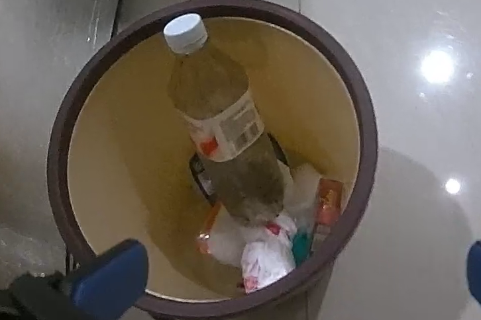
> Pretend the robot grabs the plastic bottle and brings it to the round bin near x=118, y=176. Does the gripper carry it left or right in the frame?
left
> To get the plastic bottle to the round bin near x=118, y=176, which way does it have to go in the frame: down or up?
down
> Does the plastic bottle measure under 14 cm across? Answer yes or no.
yes
